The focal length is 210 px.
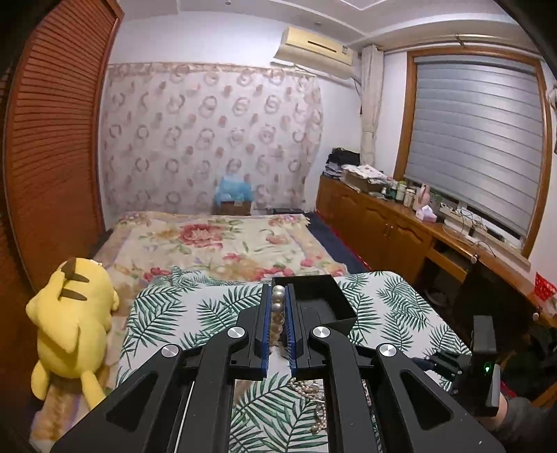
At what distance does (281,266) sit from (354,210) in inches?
46.56

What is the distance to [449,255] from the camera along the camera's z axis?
1.080m

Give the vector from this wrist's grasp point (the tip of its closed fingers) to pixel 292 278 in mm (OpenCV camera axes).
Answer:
(28, 47, 287)

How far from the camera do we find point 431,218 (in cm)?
129.2

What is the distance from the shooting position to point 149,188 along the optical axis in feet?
5.981

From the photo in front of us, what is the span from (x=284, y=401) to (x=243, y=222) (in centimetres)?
128.6

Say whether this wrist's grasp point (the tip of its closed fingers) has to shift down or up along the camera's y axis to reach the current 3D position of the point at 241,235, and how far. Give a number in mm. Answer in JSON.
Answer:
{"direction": "up", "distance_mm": 49}

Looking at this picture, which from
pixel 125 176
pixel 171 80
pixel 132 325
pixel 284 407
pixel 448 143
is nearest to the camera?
pixel 284 407

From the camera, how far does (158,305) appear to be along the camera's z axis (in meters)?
0.357

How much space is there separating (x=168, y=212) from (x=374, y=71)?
106.47 inches

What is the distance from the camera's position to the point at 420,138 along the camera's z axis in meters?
1.553

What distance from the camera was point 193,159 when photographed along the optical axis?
1882 millimetres

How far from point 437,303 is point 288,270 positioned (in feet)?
4.159

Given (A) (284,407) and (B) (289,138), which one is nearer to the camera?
(A) (284,407)

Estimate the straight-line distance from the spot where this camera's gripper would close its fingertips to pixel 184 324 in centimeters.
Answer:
28.9

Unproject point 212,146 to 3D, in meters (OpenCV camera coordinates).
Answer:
(-0.641, -0.892, 1.897)

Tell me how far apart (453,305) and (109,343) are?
6.692 feet

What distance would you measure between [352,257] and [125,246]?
1265mm

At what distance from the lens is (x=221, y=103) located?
172.1 centimetres

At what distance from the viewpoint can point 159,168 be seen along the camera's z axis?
178.5 cm

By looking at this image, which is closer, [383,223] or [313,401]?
[313,401]

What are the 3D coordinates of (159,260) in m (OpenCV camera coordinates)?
(-0.573, 0.113, 0.914)

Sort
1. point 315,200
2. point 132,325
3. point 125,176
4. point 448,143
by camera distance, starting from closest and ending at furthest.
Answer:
point 132,325
point 448,143
point 125,176
point 315,200

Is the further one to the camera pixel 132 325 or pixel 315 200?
pixel 315 200

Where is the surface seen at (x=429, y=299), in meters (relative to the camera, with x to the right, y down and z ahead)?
(1.191, 0.493, 1.332)

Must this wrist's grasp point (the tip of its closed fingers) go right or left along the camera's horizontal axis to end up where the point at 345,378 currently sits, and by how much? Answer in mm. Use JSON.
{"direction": "right", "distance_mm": 22}

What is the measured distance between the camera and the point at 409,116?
156.6cm
